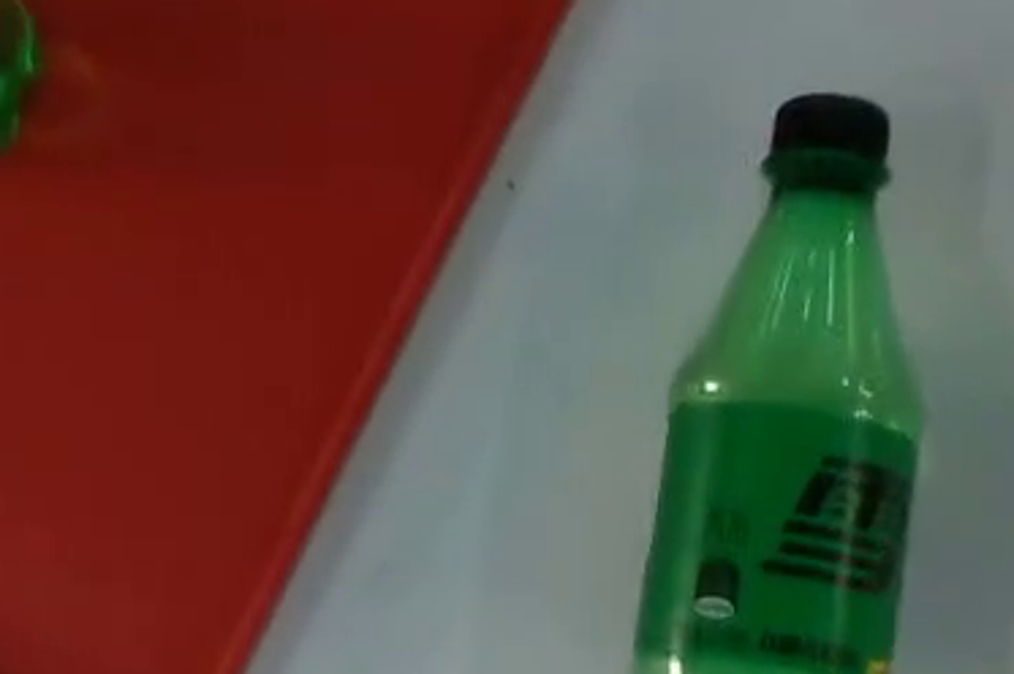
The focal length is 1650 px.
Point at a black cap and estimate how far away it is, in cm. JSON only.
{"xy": [819, 123], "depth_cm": 41.3}
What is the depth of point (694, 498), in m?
0.39
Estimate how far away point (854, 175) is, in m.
0.41
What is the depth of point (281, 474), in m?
0.47
